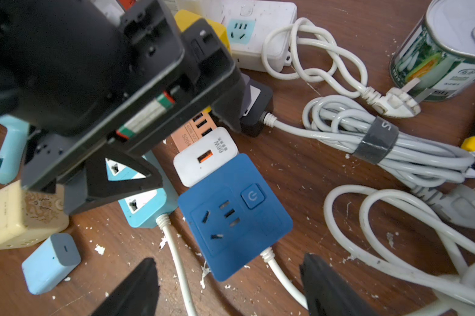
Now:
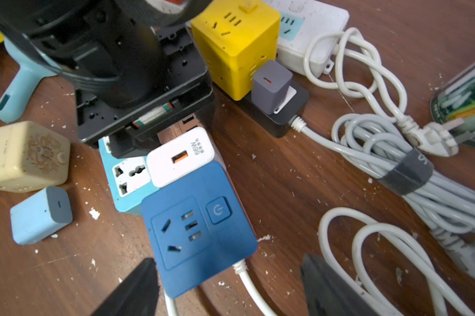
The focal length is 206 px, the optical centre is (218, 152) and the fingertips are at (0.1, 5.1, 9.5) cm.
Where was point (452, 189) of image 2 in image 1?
[418, 147]
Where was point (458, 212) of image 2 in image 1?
[429, 168]
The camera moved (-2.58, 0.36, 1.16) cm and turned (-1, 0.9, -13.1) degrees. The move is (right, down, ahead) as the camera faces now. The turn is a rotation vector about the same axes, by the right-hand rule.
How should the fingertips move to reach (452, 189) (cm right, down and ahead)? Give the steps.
In image 1: (418, 147)
Lens distortion: small
Corrected for the turn = (418, 147) rotated by (1, -0.9, 13.1) degrees = (408, 188)
Parallax in x = 408 - 452 = -44 px
Pixels from centre = 408 - 218 = 190 px
Depth = (focal length * move right - pixels from centre * move ahead) / parallax = (206 * (-2.58) - 190 * 1.16) / (-44) = (-531.48 - 220.4) / (-44) = -751.88 / (-44) = 17.1 cm
Right of the camera ~ 19.5 cm
Down from the camera ~ 2.9 cm
From the fingertips = (right, down, depth) - fingertips = (19.5, 2.9, 17.1) - (0.1, 5.1, 9.5) = (19.4, -2.2, 7.6) cm
Is that point where the fingertips would close? no
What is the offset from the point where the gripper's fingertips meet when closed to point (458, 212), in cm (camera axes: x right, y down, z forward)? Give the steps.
In image 1: (429, 168)
Lens distortion: small
Corrected for the turn = (429, 168) rotated by (1, -0.9, 13.1) degrees = (413, 210)
Parallax in x = 413 - 458 = -45 px
Pixels from centre = 413 - 218 = 195 px
Depth = (focal length * move right - pixels from centre * move ahead) / parallax = (206 * (-2.58) - 195 * 1.16) / (-45) = (-531.48 - 226.2) / (-45) = -757.68 / (-45) = 16.8 cm
Right of the camera ~ 19.7 cm
Down from the camera ~ 4.6 cm
From the fingertips = (right, down, depth) - fingertips = (19.7, 4.6, 16.8) - (0.1, 5.1, 9.5) = (19.6, -0.5, 7.3) cm
Is that point where the fingertips would close? no
